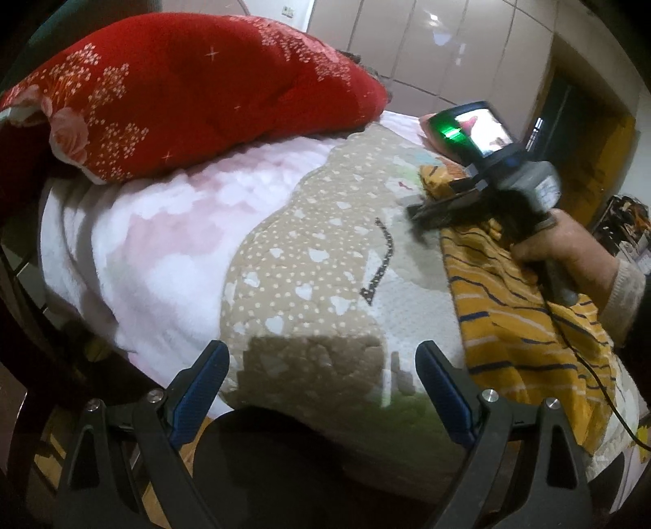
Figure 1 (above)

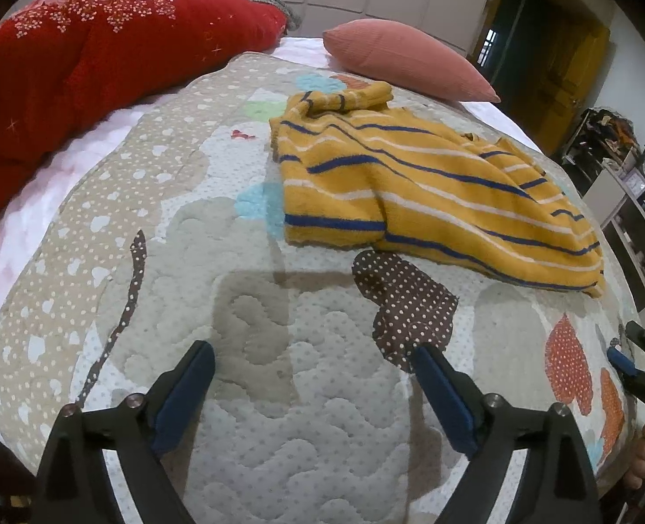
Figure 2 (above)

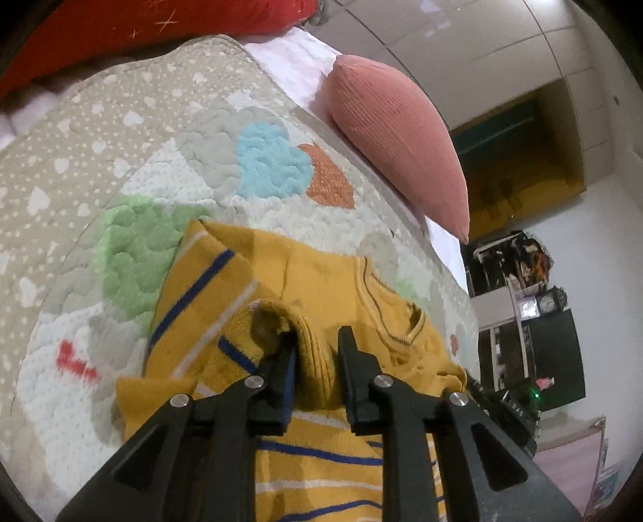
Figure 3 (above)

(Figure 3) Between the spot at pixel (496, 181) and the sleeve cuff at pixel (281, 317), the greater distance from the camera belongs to the spot at pixel (496, 181).
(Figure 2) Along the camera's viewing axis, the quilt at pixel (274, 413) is 3.8 in out.
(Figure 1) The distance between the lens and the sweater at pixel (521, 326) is 6.9 in.
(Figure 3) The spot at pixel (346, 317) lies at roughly 8.2 in from the camera.
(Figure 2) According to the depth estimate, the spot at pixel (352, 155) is 5.8 in from the camera.
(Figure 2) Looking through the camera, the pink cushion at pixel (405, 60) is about 16.7 in away.
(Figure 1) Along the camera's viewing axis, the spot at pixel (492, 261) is 9.8 in out.
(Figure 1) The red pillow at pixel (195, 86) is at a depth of 7.7 in.
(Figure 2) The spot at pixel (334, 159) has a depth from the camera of 5.8 in.
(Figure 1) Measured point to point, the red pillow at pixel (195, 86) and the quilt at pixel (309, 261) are 9.4 in apart.
